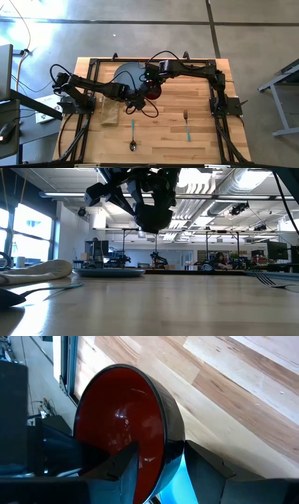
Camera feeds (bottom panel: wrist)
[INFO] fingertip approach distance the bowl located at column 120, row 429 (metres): 0.06
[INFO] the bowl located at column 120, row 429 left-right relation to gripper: left
